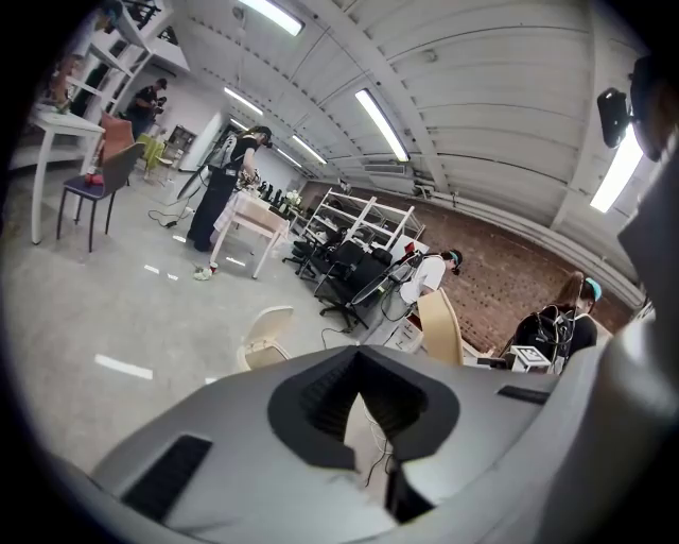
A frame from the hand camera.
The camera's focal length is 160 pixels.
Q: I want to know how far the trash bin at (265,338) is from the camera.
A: 59 cm.
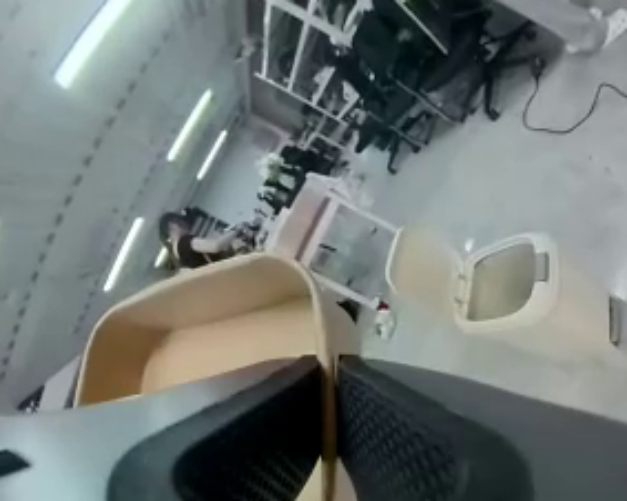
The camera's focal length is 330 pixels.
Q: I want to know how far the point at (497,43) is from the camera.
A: 164 cm.
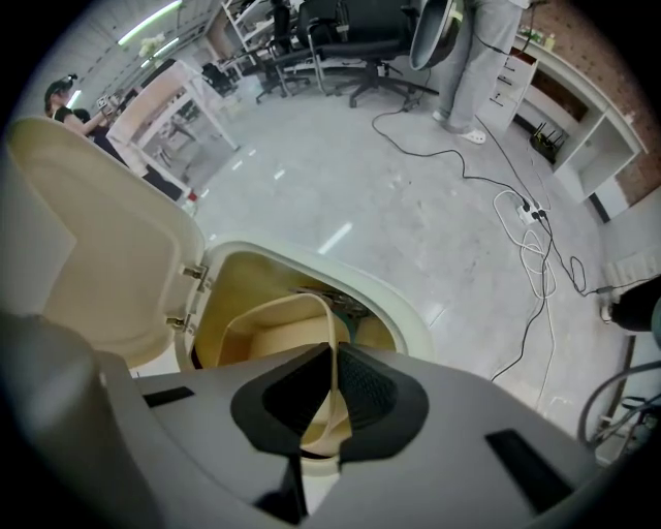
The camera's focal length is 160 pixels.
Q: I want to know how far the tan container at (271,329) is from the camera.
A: 17 cm.
